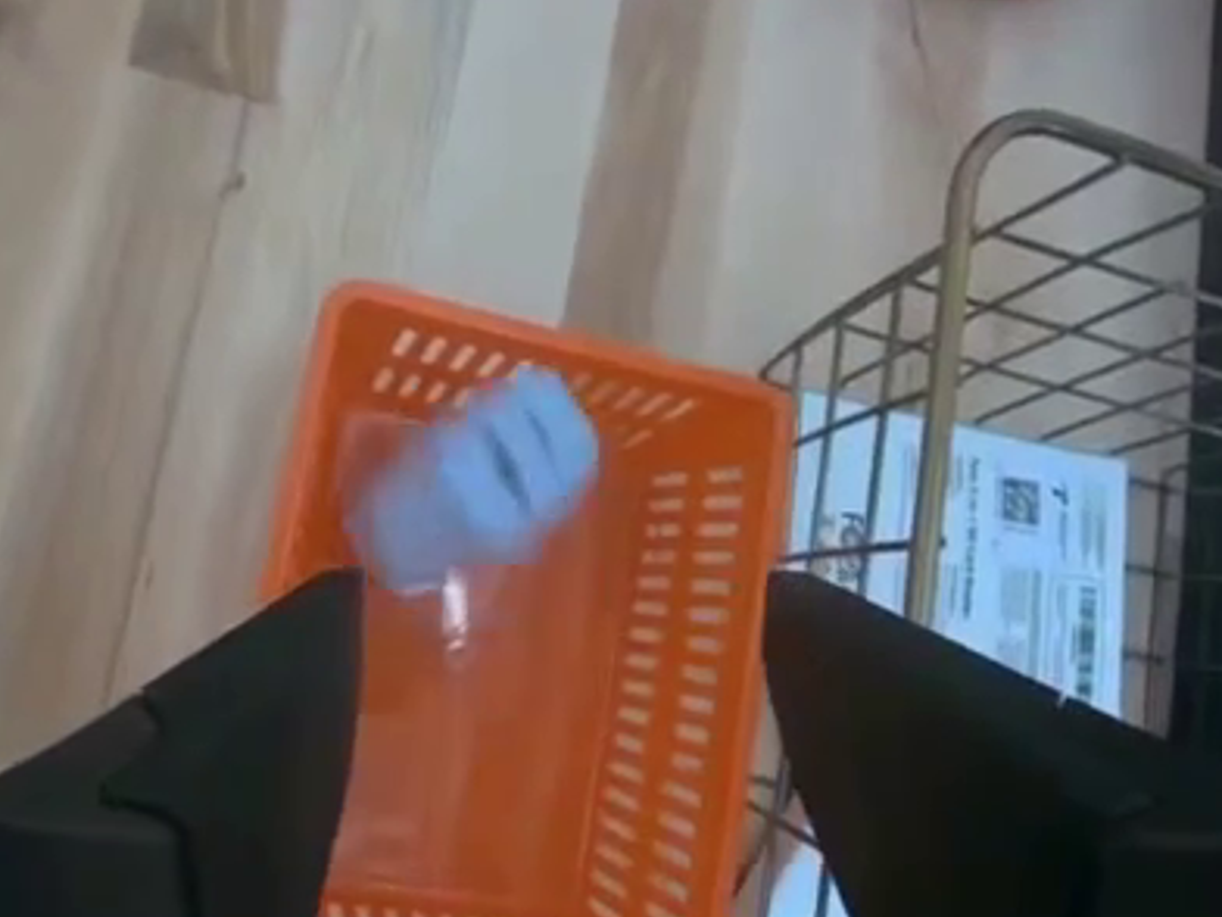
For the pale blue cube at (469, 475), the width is 3.8 centimetres.
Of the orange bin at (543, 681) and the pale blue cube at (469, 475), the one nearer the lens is the pale blue cube.
